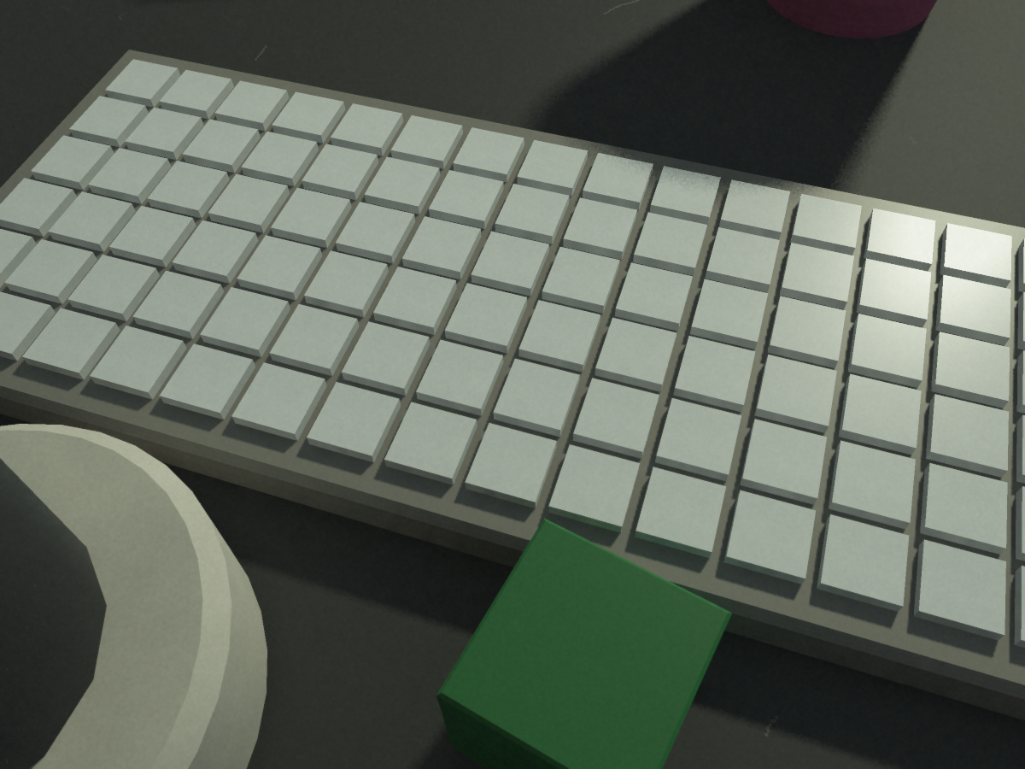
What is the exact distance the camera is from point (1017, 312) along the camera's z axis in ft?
0.729

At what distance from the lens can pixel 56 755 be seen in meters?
0.147

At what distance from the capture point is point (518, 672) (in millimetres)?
151

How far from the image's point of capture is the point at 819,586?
7.14 inches

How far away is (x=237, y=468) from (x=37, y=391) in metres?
0.055

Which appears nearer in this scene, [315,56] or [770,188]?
[770,188]

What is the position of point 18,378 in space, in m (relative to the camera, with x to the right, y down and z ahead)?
(-0.120, -0.002, 0.217)

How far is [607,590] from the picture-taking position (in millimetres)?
158

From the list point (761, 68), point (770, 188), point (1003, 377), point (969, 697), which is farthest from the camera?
point (761, 68)

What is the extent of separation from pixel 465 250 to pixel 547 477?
69mm

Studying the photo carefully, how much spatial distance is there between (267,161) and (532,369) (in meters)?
0.105

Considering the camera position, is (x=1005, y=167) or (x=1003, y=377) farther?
(x=1005, y=167)

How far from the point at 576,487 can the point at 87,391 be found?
119 millimetres

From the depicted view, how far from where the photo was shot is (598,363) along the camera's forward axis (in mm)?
212

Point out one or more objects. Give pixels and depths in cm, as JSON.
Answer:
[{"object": "keyboard", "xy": [543, 353], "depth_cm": 21.4}]

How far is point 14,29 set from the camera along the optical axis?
323mm

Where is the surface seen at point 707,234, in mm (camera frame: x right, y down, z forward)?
(52, -40, 239)

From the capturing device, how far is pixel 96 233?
0.787 feet
